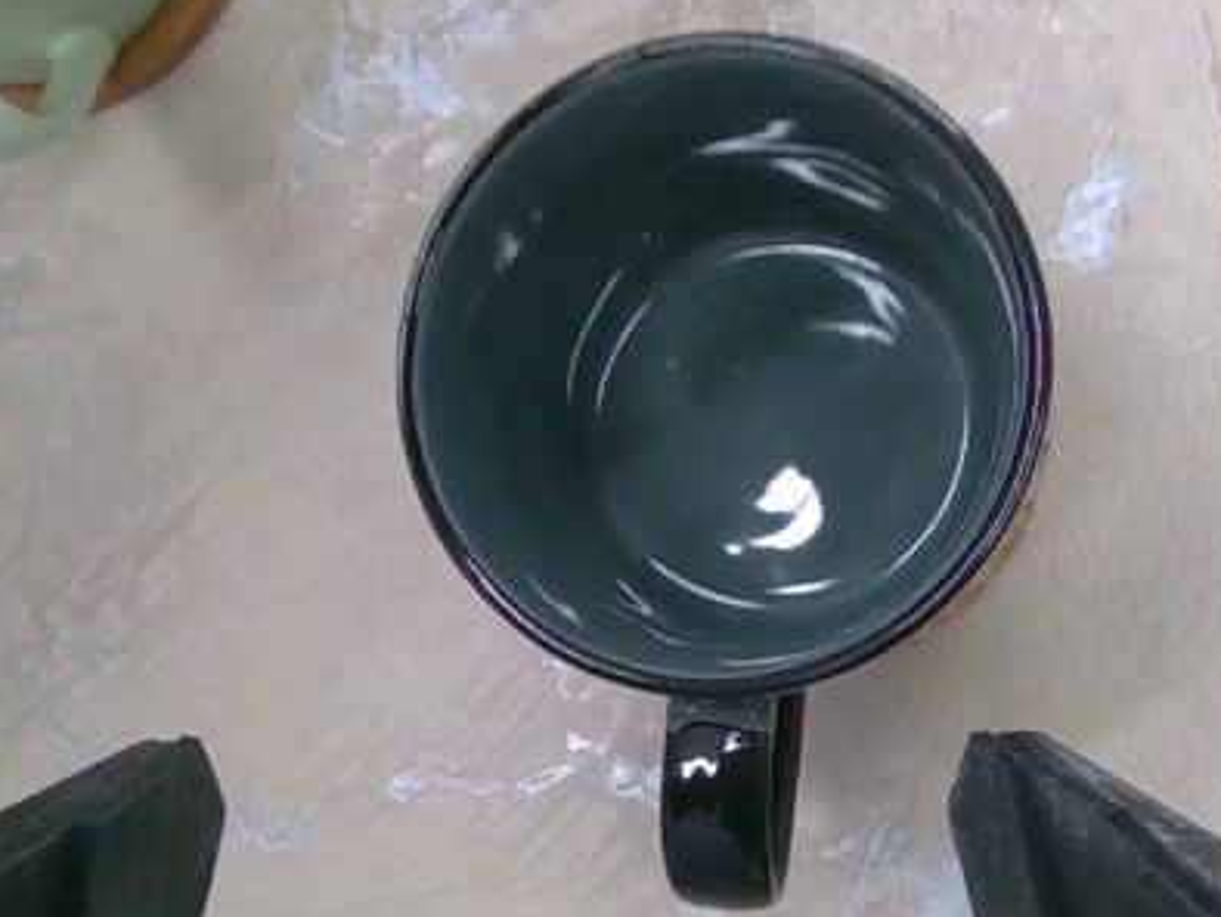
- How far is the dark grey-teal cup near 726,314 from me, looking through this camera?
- The dark grey-teal cup near 726,314 sits 26.4 cm from the camera.
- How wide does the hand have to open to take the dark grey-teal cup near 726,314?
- For the dark grey-teal cup near 726,314, the width is 8.8 cm.
